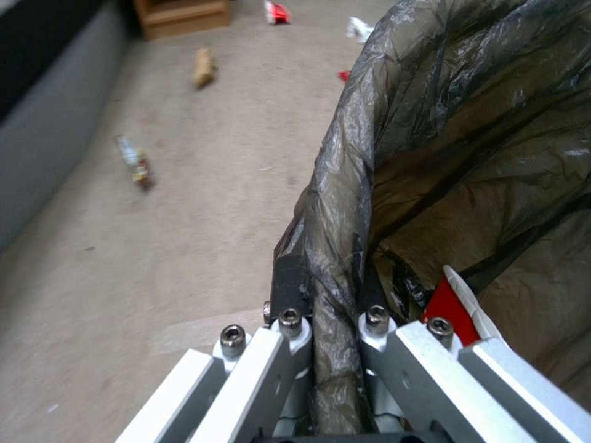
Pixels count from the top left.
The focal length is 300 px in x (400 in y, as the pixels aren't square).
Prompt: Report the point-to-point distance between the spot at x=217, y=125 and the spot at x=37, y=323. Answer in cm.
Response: 54.5 centimetres

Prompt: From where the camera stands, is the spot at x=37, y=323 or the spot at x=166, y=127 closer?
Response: the spot at x=37, y=323

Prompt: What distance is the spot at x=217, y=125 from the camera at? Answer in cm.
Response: 87.7 centimetres

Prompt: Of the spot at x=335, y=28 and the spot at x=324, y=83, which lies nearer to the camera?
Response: the spot at x=324, y=83

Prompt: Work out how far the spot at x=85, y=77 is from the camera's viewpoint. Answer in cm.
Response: 83.7 centimetres

